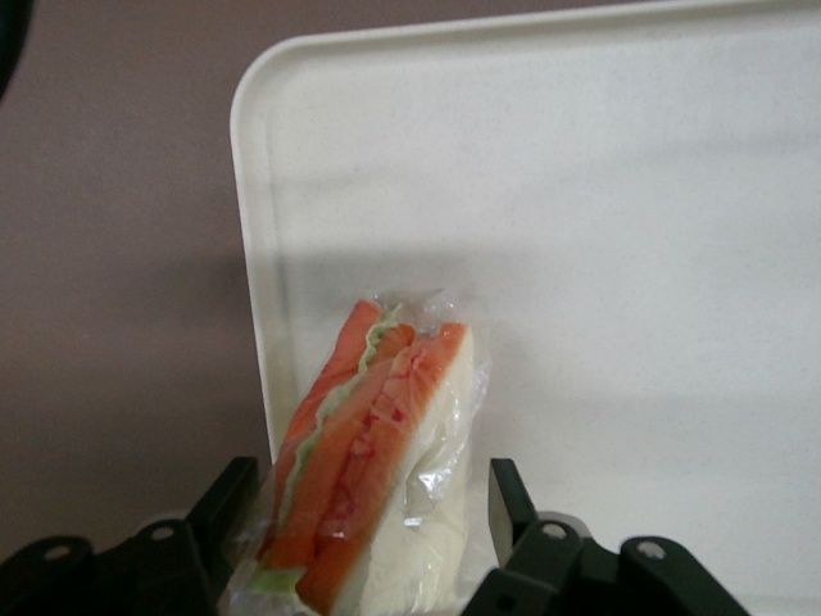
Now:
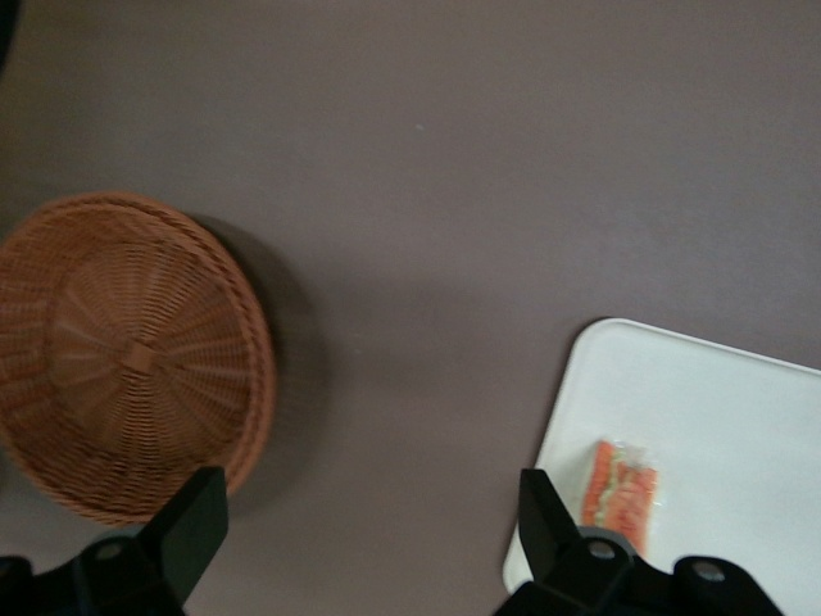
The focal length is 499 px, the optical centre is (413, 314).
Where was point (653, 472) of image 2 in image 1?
[455, 330]
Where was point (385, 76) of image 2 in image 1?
out of view
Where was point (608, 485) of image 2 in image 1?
[349, 377]
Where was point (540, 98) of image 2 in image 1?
out of view
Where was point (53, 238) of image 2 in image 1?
out of view
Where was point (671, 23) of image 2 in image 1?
out of view
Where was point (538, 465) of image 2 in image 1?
[271, 382]
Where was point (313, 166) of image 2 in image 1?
out of view
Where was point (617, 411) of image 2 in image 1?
[366, 239]
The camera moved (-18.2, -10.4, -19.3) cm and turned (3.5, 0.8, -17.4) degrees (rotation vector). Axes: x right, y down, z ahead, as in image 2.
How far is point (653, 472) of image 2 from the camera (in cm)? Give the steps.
Same point in image 1: (455, 330)
Lens distortion: small
Corrected for the turn = (455, 330) rotated by (-3.5, -0.8, 17.4) degrees = (437, 371)
Parallax in x = 437 - 653 = -216 px
Pixels from centre = 437 - 413 = 24 px
Depth = (focal length * move right - pixels from centre * move ahead) / parallax = (499 * (-18.2) - 24 * (-19.3)) / (-216) = (-9081.8 - (-463.2)) / (-216) = -8618.6 / (-216) = 39.9 cm
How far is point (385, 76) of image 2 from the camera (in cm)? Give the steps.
Same point in image 1: out of view, so can't triangulate
Estimated depth ~ 40.8 cm
